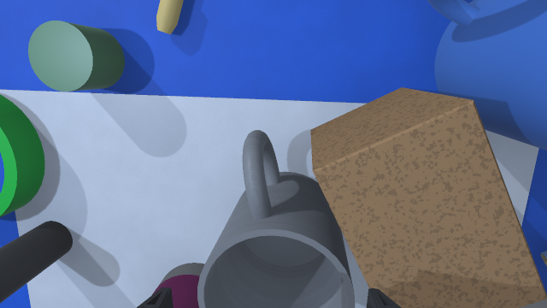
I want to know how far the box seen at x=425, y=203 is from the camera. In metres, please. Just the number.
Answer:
0.125
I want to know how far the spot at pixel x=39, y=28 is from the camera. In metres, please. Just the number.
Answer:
0.187
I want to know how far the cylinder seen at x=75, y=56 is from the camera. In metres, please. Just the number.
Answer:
0.189
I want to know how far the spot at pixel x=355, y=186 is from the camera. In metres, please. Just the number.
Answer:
0.127
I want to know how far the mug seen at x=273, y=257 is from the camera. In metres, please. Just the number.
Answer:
0.237
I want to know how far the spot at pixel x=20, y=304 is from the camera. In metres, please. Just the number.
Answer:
0.277
